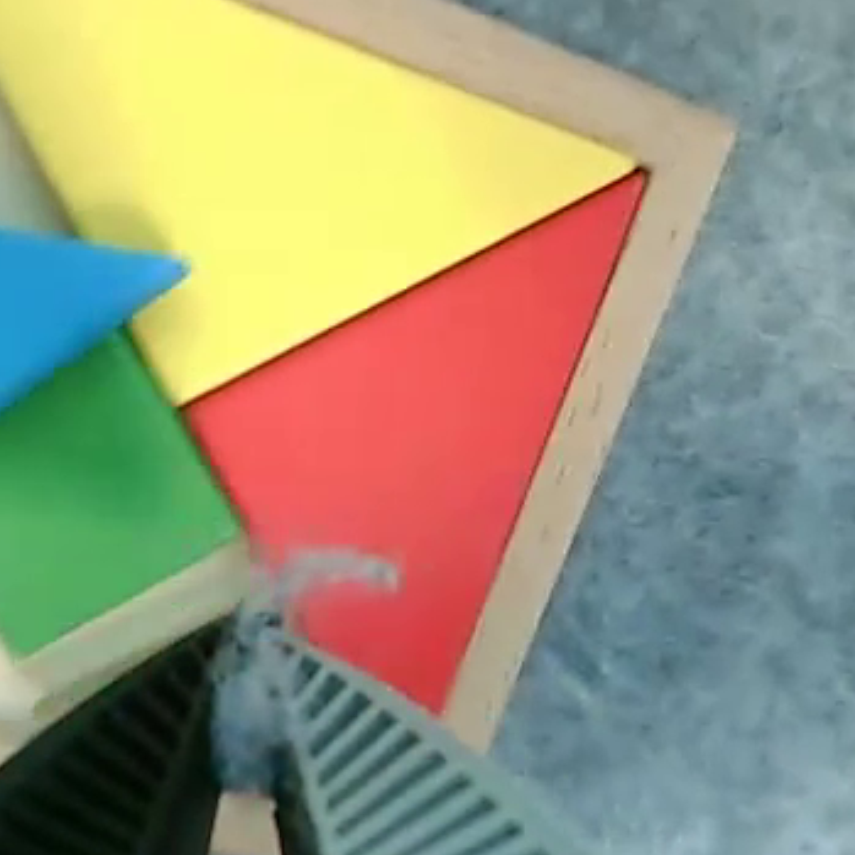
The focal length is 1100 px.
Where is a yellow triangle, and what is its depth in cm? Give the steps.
Pixel: (268, 143)
Endpoints: (142, 350), (273, 15)
Size in pixels = √((273 − 142)² + (350 − 15)²) = 360 px
True size ≈ 4.4 cm
Distance = focal length × true size ÷ size in pixels = 1100 × 4.4 ÷ 360 = 13.4 cm
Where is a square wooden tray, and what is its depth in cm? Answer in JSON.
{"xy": [601, 388], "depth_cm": 15.4}
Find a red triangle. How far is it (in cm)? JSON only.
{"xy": [425, 488], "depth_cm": 15.3}
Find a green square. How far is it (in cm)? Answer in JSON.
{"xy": [57, 498], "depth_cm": 14.3}
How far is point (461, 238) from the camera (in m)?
0.145
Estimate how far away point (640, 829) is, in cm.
18.2
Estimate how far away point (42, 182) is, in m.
0.140
